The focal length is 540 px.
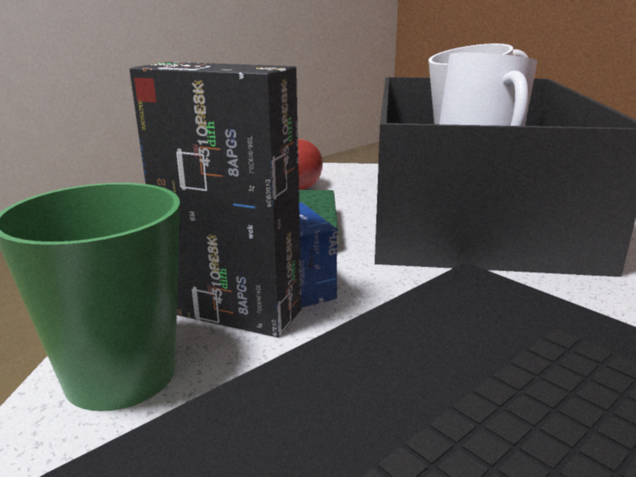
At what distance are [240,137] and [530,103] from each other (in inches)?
19.21

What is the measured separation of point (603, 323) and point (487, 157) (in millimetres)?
144

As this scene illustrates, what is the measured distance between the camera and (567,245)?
1.417 feet

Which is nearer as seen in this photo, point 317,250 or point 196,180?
point 196,180

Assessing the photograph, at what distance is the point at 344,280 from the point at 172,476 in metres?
0.226

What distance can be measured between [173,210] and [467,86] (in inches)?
12.23

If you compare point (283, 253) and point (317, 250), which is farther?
point (317, 250)

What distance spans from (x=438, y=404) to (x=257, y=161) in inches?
6.60

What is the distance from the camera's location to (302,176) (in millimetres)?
617

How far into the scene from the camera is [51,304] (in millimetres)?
259

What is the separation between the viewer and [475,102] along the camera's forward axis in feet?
1.559

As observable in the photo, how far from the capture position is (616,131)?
1.290 ft

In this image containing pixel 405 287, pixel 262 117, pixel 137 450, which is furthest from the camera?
pixel 405 287

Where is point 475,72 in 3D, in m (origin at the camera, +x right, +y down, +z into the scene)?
(0.138, -0.145, 0.471)

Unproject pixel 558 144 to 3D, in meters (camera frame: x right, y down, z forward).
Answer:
(0.180, -0.070, 0.402)

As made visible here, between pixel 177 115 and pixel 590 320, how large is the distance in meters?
0.295

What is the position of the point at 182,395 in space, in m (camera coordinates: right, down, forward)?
(-0.077, 0.090, 0.307)

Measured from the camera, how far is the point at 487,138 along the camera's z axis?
407mm

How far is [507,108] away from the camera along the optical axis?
1.552 feet

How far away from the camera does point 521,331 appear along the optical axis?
1.128 feet

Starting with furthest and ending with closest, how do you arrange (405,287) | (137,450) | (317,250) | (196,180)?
(405,287) → (317,250) → (196,180) → (137,450)

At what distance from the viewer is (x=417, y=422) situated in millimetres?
269
